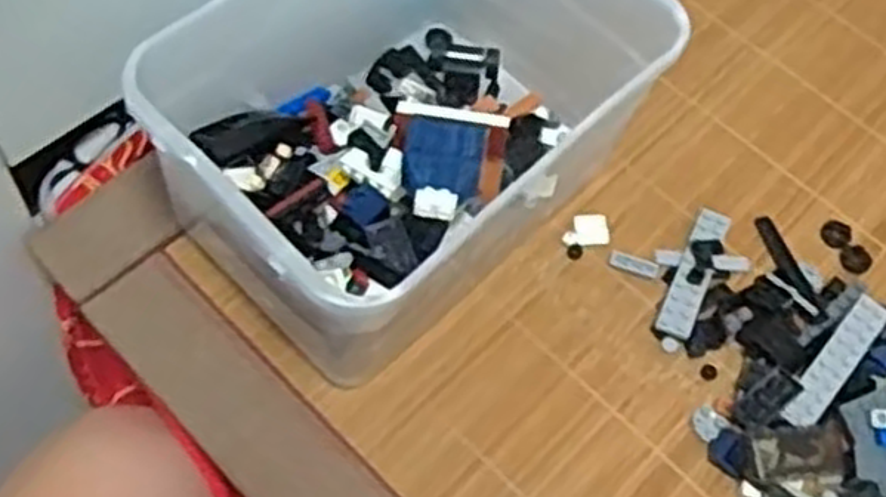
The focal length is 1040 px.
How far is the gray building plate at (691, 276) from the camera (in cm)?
51.1
